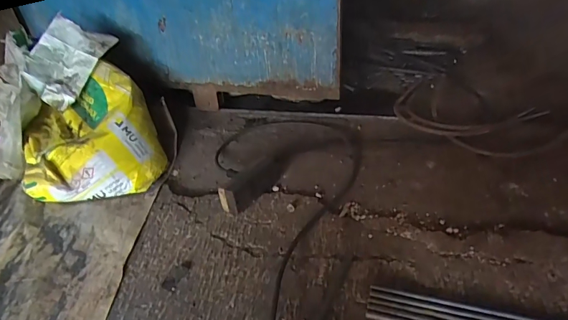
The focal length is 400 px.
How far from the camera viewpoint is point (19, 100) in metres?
0.940

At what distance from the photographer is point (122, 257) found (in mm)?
754

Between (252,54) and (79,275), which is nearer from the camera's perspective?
(79,275)

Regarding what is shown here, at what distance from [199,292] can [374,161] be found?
47.4 centimetres

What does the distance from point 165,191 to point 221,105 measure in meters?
0.371

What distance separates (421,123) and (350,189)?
27.4cm

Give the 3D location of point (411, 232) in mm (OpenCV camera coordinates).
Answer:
(233, 133, 736)

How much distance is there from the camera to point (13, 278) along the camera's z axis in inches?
29.16

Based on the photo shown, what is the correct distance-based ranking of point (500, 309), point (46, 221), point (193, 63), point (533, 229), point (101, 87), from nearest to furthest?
point (500, 309) → point (533, 229) → point (46, 221) → point (101, 87) → point (193, 63)

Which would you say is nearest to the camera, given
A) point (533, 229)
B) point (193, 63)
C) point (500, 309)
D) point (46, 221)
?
point (500, 309)

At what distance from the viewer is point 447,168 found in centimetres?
86.6

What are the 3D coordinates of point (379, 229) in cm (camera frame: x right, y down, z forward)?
(17.9, 12.9, 75.1)

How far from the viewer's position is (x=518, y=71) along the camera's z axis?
1.197m

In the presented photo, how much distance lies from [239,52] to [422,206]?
595 millimetres

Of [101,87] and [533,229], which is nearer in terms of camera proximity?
[533,229]

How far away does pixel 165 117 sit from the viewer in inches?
42.76

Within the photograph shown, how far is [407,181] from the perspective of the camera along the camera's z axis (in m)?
0.841

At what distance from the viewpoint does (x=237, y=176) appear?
90.0 cm

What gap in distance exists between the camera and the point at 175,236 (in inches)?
31.01

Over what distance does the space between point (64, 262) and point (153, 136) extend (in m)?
0.346

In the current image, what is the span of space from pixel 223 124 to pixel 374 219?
544 millimetres

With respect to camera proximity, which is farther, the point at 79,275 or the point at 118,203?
the point at 118,203

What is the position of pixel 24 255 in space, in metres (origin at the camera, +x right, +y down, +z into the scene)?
(-0.505, 0.185, 0.785)
